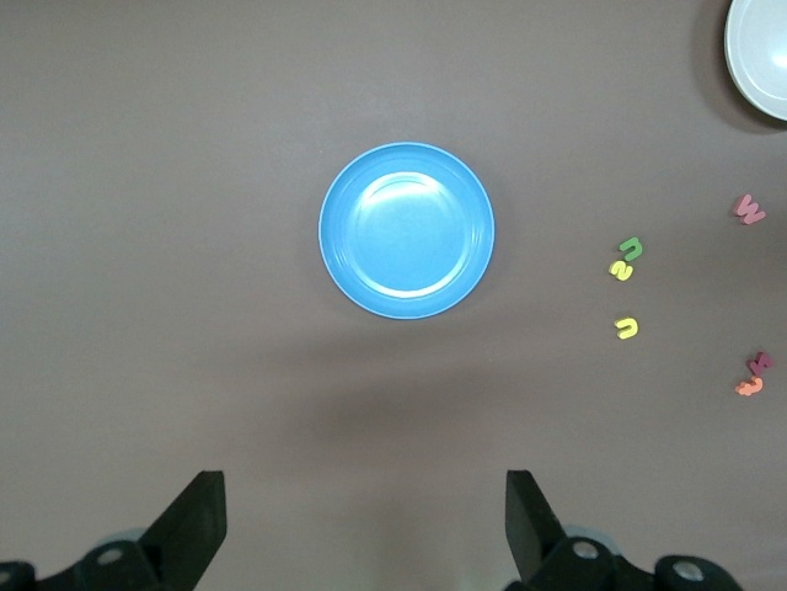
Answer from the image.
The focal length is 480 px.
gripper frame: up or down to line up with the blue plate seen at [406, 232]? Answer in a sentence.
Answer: In gripper coordinates, pointing straight at the blue plate seen at [406, 232] requires the gripper to move up.
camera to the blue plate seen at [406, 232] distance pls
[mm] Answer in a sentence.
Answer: The camera is 555 mm from the blue plate seen at [406, 232].
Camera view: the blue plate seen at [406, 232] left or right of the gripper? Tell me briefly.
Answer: Confirmed: right.
